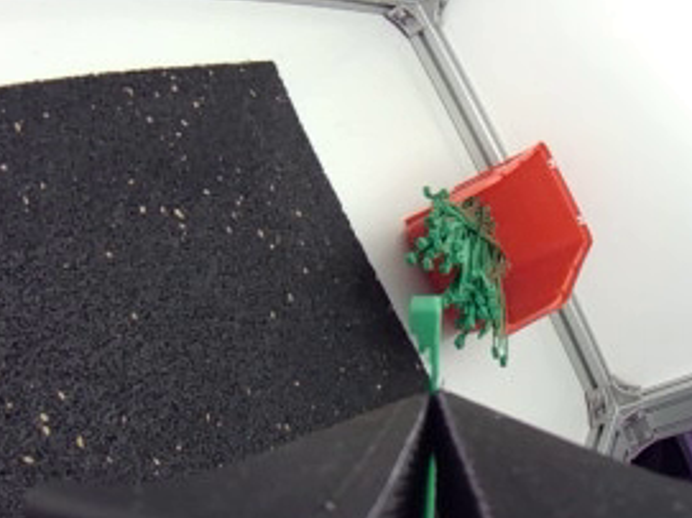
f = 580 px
### Assess if pixel (x=361, y=333) is at a larger distance from the camera than pixel (x=603, y=419). True or false?
False.

### Tell me the distance between the camera and pixel (x=463, y=111). In mm, please. No need to be exact. Write numbers in words.
Seven hundred ninety-four millimetres.

### Let me know the depth of pixel (x=88, y=307). In mm, please. No need to be exact. Write numbers in words.
Three hundred five millimetres.

### Estimate how far from the lens pixel (x=555, y=427) is. In mm, please. No need to be exact. Write numbers in words.
Six hundred ninety-nine millimetres.

### Give the depth of pixel (x=563, y=424) relative to the camera. In mm, please. No need to be exact. Write numbers in words.
Seven hundred eighteen millimetres.

### Depth to pixel (x=460, y=85), please. In mm, please. No need to be exact. Write numbers in words.
Seven hundred eighty-six millimetres.

### How much is the distance from pixel (x=88, y=307) to pixel (x=603, y=419)? In mm, please. No need to be exact. Write numbers in words.
Seven hundred thirty-seven millimetres.

